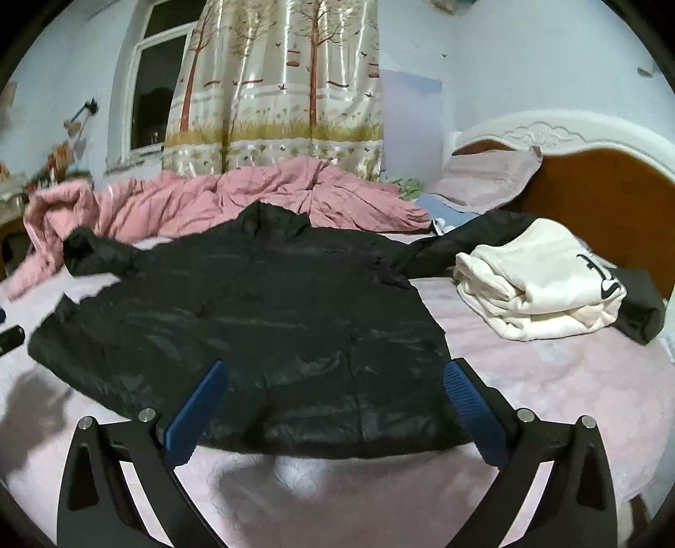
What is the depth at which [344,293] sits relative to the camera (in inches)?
13.92

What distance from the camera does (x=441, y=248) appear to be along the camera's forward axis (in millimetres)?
413

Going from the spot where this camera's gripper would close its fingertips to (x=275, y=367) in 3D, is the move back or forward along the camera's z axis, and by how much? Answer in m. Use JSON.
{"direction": "forward", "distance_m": 0.073}

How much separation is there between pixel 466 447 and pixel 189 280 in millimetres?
426

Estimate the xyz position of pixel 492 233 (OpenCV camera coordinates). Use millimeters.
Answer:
(277, -90, 395)

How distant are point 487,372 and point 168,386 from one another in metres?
0.290

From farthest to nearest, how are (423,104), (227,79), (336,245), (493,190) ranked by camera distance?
(423,104)
(227,79)
(493,190)
(336,245)

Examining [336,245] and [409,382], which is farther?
[336,245]

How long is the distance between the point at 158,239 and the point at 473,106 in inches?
62.41

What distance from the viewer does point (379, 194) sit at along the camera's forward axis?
700 millimetres

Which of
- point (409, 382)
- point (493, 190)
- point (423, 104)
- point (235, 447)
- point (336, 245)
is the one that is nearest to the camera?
point (235, 447)

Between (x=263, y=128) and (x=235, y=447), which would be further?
(x=263, y=128)

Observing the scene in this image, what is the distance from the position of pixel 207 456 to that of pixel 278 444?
2.08 inches

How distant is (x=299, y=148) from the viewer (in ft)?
3.809

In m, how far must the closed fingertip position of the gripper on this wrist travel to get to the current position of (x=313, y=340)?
0.119

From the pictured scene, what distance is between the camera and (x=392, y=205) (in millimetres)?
681

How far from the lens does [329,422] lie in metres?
0.155

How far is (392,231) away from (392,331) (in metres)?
0.477

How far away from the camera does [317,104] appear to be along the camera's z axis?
3.649ft

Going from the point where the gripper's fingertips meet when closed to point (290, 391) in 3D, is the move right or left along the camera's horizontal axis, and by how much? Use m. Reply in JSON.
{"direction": "left", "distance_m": 0.035}

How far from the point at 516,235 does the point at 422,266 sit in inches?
7.93

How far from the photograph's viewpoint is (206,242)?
53.4 cm

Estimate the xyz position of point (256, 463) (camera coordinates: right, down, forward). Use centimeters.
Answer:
(-5.1, 11.6, 13.2)

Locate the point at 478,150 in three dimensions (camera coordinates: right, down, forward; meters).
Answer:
(0.686, -0.650, 0.996)

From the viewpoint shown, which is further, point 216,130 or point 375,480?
point 216,130

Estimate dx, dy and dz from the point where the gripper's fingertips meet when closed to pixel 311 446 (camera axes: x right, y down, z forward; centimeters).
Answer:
(-1.7, 6.6, 1.1)

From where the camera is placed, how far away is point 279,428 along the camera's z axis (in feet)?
0.485
